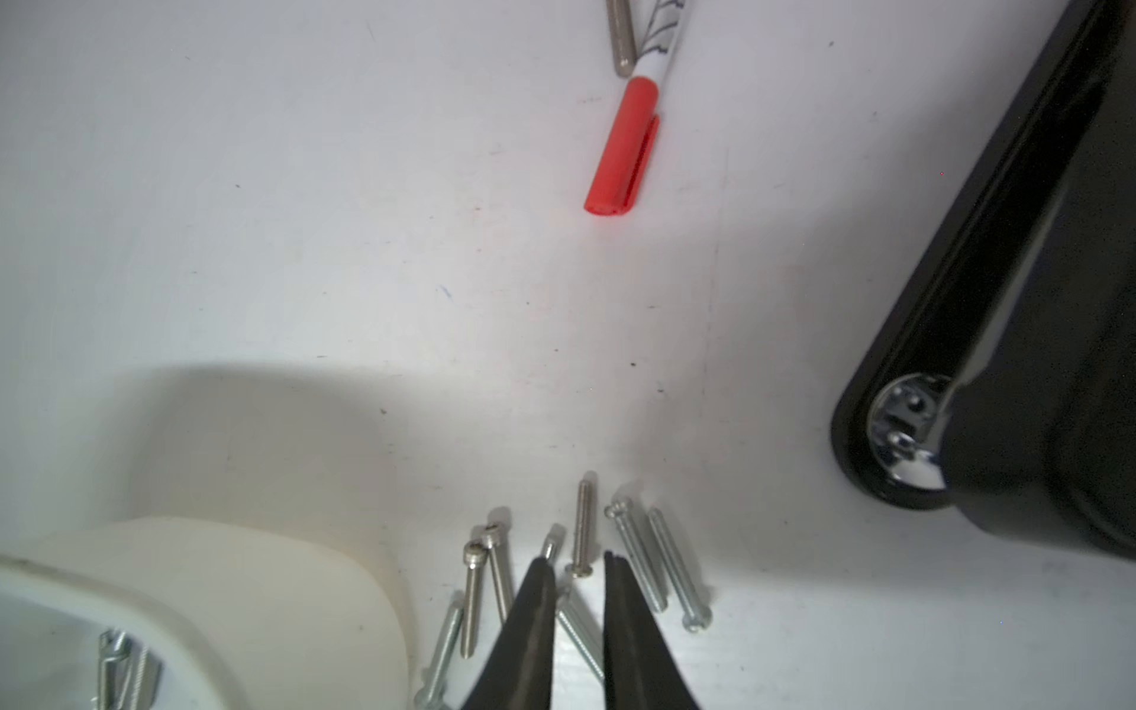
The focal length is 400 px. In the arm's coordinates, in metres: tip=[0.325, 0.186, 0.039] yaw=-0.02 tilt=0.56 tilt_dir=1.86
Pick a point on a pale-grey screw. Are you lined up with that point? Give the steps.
Pale-grey screw: at (494, 531)
Spot straight below the gripper: (590, 530)
Offset right in the picture ≈ -0.032 m
Offset up in the picture ≈ -0.003 m
Picture right, in the arm's axes = (cos(yaw), sin(yaw)) = (cos(-0.02), sin(-0.02)) = (1.000, -0.020)
Picture up, in the arm's axes = (-sin(yaw), cos(yaw)) = (0.020, 1.000)
Move = offset right × picture right + offset up × picture up = -0.032 × (1.000, -0.020) + (-0.003) × (0.020, 1.000) = (-0.032, -0.002) m
New position = tip + move = (0.325, 0.186) + (-0.032, -0.002) = (0.293, 0.184) m
Length of the move = √((-0.032)² + (-0.002)²) = 0.032 m
Lined up (within 0.02 m)? 0.032 ≥ 0.02, so no
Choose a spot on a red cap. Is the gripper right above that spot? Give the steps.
Red cap: at (625, 156)
Spot straight below the gripper: (590, 530)
Offset right in the picture ≈ 0.012 m
Offset up in the picture ≈ 0.110 m
Picture right, in the arm's axes = (cos(yaw), sin(yaw)) = (cos(-0.02), sin(-0.02)) = (1.000, -0.020)
Picture up, in the arm's axes = (-sin(yaw), cos(yaw)) = (0.020, 1.000)
Move = offset right × picture right + offset up × picture up = 0.012 × (1.000, -0.020) + 0.110 × (0.020, 1.000) = (0.014, 0.110) m
New position = tip + move = (0.325, 0.186) + (0.014, 0.110) = (0.339, 0.296) m
Length of the move = √(0.014² + 0.110²) = 0.111 m
Lined up (within 0.02 m)? 0.111 ≥ 0.02, so no
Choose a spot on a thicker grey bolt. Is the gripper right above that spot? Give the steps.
Thicker grey bolt: at (696, 619)
Spot straight below the gripper: (590, 530)
Offset right in the picture ≈ 0.031 m
Offset up in the picture ≈ -0.022 m
Picture right, in the arm's axes = (cos(yaw), sin(yaw)) = (cos(-0.02), sin(-0.02)) = (1.000, -0.020)
Picture up, in the arm's axes = (-sin(yaw), cos(yaw)) = (0.020, 1.000)
Move = offset right × picture right + offset up × picture up = 0.031 × (1.000, -0.020) + (-0.022) × (0.020, 1.000) = (0.031, -0.023) m
New position = tip + move = (0.325, 0.186) + (0.031, -0.023) = (0.356, 0.163) m
Length of the move = √(0.031² + (-0.023)²) = 0.039 m
Lined up (within 0.02 m)? 0.039 ≥ 0.02, so no
